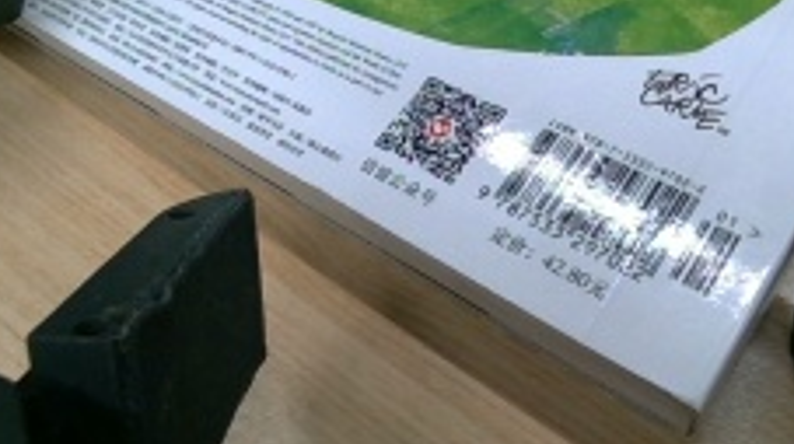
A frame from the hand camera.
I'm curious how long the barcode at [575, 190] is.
The estimate for the length of the barcode at [575, 190] is 0.019 m.

